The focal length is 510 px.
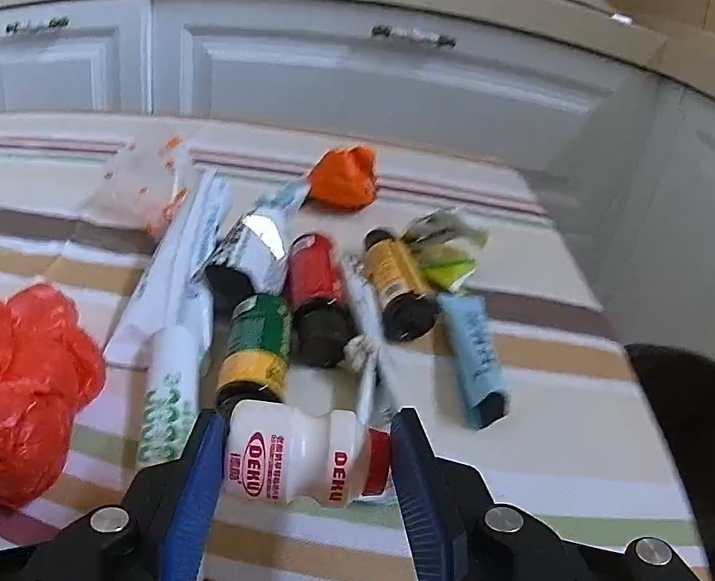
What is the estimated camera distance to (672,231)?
66.2 centimetres

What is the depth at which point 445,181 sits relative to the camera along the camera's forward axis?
39.7 cm

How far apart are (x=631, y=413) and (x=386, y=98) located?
0.630 meters

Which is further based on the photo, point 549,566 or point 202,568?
point 202,568

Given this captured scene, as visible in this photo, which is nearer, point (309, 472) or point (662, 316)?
point (309, 472)

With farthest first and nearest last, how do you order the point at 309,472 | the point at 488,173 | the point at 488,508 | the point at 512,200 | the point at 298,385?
1. the point at 488,173
2. the point at 512,200
3. the point at 298,385
4. the point at 309,472
5. the point at 488,508

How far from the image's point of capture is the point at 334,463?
112mm

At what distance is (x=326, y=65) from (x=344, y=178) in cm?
47.5

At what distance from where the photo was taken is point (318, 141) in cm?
43.7

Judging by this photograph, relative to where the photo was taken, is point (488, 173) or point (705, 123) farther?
point (705, 123)

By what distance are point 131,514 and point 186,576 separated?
0.048 feet

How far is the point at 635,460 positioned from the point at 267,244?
18.6 centimetres

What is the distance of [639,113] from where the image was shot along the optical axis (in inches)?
27.97

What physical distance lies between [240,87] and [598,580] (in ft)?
2.525

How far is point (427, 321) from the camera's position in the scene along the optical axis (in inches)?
8.51

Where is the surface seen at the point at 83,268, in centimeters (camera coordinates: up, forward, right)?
(1.2, 23.2, -13.8)

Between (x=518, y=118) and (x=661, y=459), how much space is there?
661 mm

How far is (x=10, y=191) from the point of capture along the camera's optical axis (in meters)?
0.295

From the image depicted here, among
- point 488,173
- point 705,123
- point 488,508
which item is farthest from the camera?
point 705,123

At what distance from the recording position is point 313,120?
74.5 centimetres

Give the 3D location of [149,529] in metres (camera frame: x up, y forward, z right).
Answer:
(-0.040, 0.073, -0.034)

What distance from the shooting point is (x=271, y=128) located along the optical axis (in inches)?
17.94

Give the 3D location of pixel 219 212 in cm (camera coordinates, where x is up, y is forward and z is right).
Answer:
(3.7, 23.1, -6.4)
